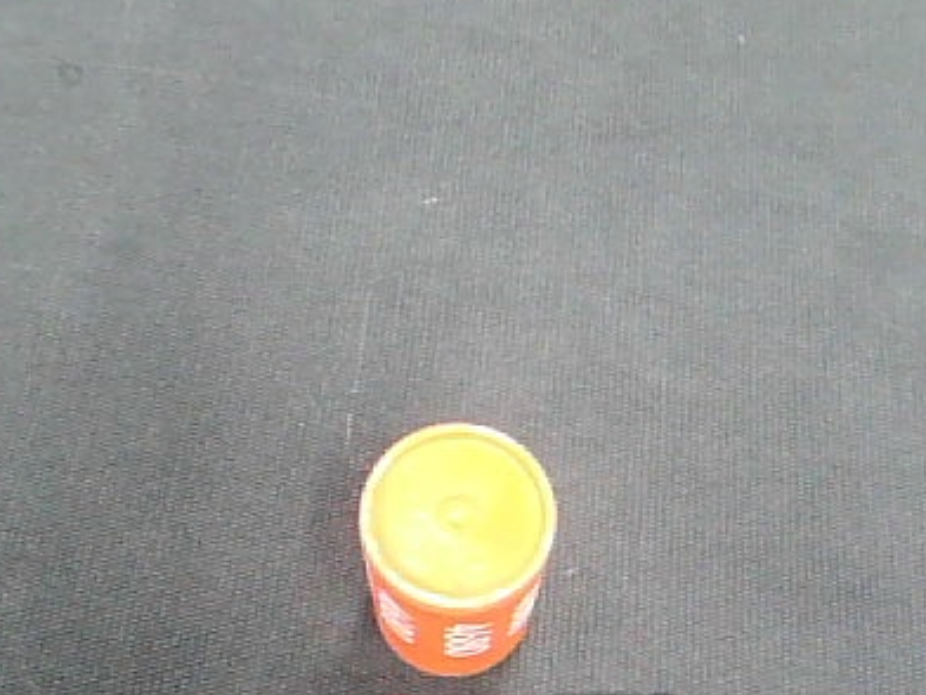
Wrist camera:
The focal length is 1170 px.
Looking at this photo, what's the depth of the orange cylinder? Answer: 10.5 inches
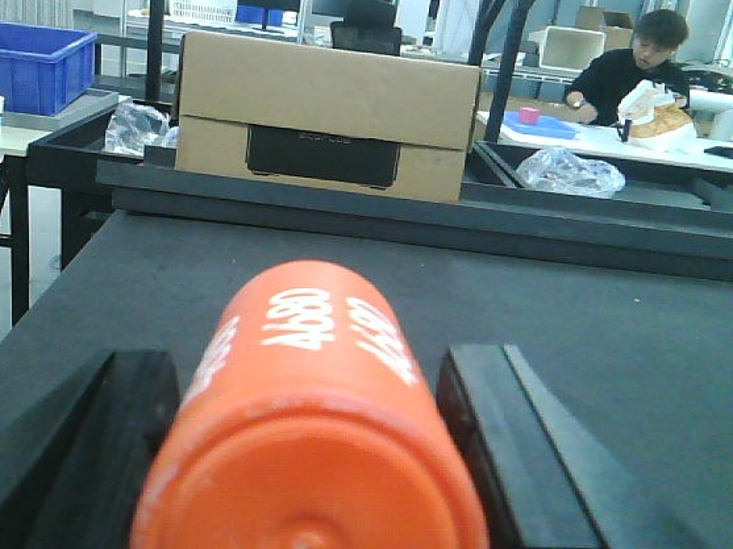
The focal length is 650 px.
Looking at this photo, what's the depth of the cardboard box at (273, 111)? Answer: 39.2 inches
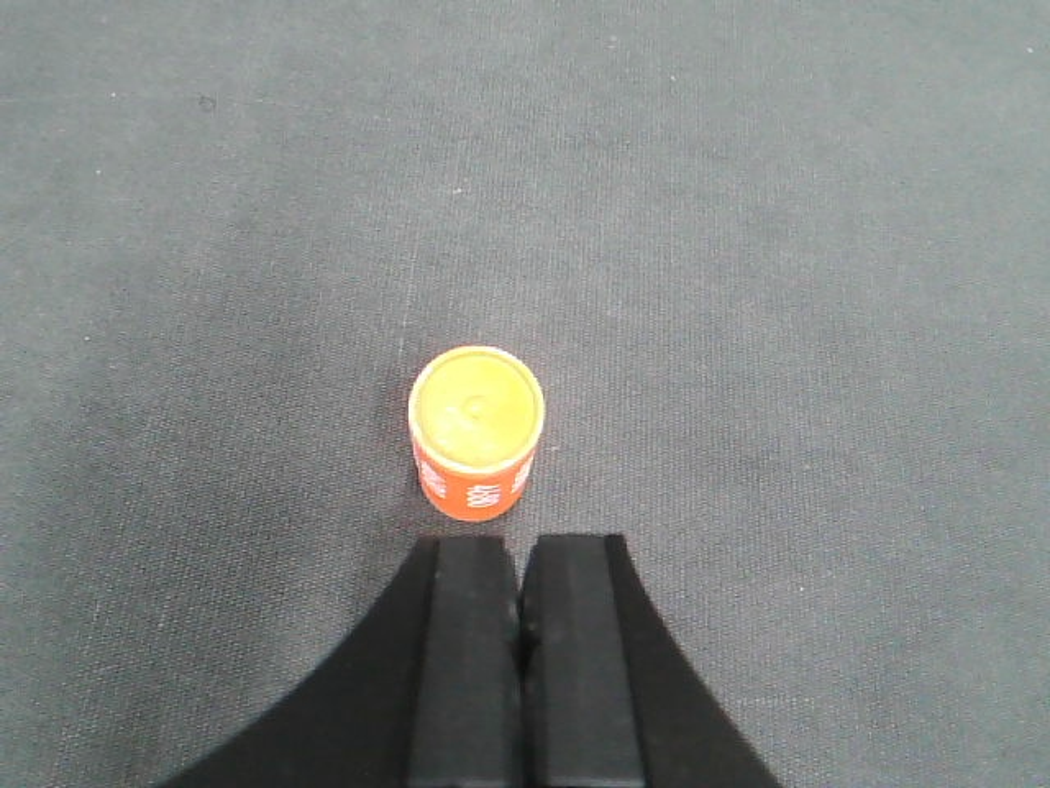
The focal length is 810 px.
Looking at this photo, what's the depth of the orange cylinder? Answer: 10.6 inches
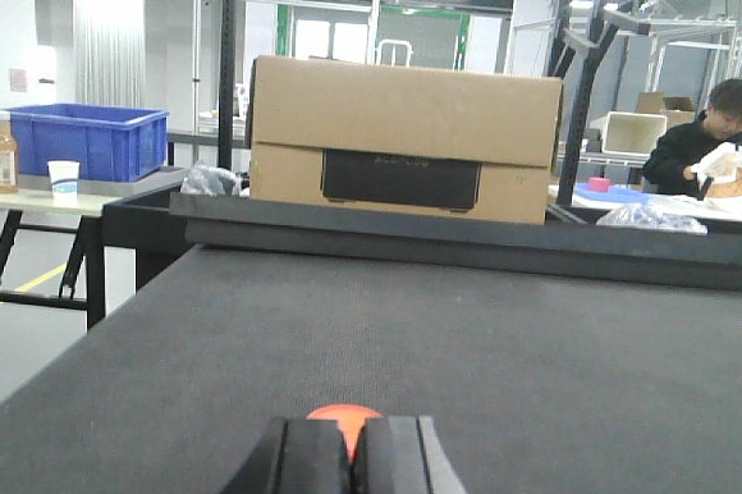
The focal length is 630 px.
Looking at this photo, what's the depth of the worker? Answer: 96.6 inches
